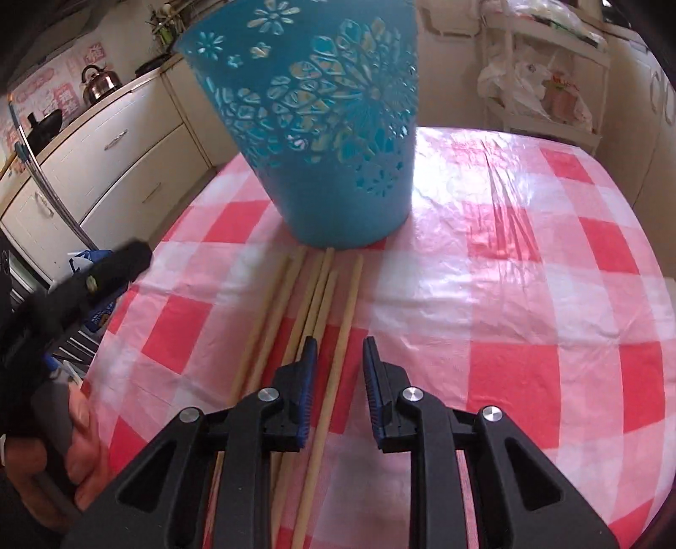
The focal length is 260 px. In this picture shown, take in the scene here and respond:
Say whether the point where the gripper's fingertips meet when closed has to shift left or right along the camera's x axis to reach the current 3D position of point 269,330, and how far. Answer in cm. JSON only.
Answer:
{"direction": "left", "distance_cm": 4.3}

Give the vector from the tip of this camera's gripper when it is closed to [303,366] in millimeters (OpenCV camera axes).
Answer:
(-16, -3, -29)

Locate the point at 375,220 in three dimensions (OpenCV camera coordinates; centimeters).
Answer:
(2.2, -3.9, 15.8)

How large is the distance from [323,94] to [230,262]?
14.5 centimetres

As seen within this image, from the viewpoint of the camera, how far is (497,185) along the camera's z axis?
181 millimetres

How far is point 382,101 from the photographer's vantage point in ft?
0.316

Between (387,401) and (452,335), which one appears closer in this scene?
(387,401)

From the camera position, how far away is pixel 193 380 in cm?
13.7

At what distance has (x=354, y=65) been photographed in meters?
0.077

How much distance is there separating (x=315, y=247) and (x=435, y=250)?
0.267 ft

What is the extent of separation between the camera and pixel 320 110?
91mm

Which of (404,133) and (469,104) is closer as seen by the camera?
(404,133)

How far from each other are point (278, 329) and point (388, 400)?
8.8cm

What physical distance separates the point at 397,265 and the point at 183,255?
19.1 cm

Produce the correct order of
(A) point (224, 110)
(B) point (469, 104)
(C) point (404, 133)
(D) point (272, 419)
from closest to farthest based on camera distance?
(D) point (272, 419) < (A) point (224, 110) < (C) point (404, 133) < (B) point (469, 104)

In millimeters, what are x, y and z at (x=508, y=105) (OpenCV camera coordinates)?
(431, -453, 441)

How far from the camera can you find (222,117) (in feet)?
0.341

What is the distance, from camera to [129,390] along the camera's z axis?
137 millimetres

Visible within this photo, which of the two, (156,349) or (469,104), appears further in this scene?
(469,104)

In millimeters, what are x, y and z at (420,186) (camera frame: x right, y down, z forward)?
(66, -79, 197)

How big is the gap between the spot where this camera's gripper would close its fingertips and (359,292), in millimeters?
40

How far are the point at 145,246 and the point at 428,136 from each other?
0.283 metres

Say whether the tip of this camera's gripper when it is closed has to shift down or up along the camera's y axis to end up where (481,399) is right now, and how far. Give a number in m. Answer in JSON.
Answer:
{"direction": "down", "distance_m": 0.019}

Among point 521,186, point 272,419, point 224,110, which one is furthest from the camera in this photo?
point 521,186

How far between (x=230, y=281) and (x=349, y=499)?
15.9cm

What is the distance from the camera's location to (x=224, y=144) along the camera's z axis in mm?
1110

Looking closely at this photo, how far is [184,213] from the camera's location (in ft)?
0.843
